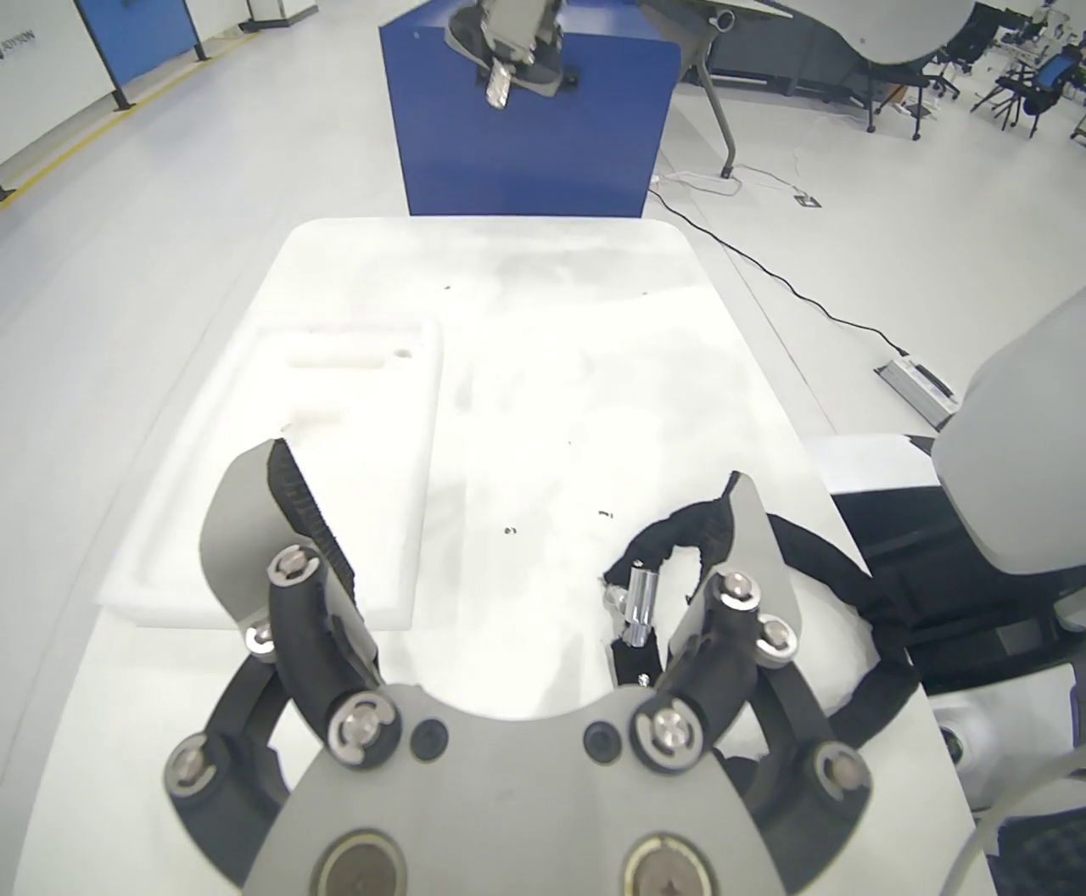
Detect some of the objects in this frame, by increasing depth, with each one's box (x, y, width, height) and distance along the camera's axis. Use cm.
- white plastic tray: [101, 319, 341, 311], 36.2 cm
- blue cabinet: [380, 0, 300, 217], 59.7 cm
- white power strip: [876, 356, 84, 74], 123.7 cm
- black office chair: [865, 59, 65, 82], 293.3 cm

